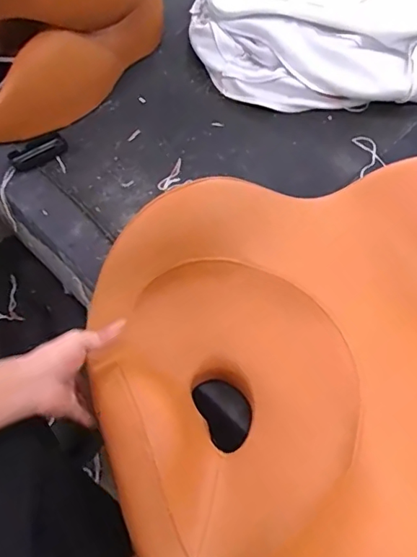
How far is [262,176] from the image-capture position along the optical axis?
95.5 cm

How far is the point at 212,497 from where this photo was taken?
0.603m

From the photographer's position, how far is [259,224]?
679 millimetres

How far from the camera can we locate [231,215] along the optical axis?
2.246ft

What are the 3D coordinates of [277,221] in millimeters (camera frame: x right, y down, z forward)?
(93, -77, 673)

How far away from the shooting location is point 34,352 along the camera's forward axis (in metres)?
0.601

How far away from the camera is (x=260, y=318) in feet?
2.214

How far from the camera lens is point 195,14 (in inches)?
49.24

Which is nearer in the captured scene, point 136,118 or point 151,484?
point 151,484

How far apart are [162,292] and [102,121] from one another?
546 mm

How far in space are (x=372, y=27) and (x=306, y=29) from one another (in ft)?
0.613

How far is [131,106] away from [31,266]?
446 millimetres

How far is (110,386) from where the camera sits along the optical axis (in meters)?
0.646

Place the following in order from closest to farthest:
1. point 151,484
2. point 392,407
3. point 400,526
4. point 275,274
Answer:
1. point 400,526
2. point 392,407
3. point 151,484
4. point 275,274

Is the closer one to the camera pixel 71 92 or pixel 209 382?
pixel 209 382

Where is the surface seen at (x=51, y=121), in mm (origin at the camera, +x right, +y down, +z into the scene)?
(-348, -351, 1148)

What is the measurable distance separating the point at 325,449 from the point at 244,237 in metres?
0.283

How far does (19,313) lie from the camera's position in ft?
3.909

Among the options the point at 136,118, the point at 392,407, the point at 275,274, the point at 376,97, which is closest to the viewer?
the point at 392,407

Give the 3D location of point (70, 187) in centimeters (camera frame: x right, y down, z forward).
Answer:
(-26.4, -17.6, 99.4)

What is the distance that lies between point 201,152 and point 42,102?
381 millimetres

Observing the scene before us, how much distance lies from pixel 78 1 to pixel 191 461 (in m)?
0.873

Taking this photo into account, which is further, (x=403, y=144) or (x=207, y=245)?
(x=403, y=144)
